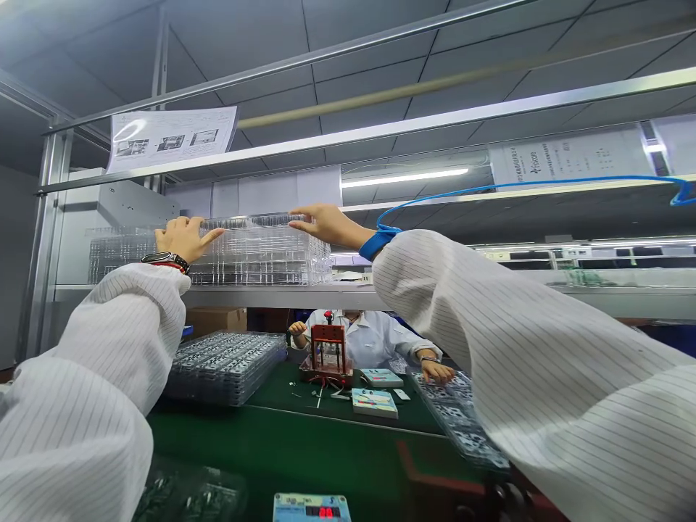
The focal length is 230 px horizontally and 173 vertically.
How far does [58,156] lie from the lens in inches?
15.73

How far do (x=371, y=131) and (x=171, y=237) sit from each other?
14.56 inches

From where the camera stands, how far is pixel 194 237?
0.316m

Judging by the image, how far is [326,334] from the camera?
941 mm

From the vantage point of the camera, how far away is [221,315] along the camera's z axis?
2034mm

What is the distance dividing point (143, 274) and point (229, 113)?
1.717 ft

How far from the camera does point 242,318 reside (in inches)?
94.95

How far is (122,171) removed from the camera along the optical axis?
0.376 meters

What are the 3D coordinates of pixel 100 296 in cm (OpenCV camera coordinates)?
(-26.3, 5.2, 17.8)

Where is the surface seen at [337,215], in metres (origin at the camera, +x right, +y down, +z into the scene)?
(-0.016, -0.082, 0.317)

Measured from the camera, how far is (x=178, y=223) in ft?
1.059

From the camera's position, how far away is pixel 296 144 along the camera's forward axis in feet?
1.130

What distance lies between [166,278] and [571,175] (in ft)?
3.446

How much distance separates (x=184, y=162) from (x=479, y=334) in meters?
0.543

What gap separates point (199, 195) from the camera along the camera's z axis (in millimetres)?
900

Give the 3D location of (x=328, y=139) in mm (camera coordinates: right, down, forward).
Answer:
(-31, -245, 347)
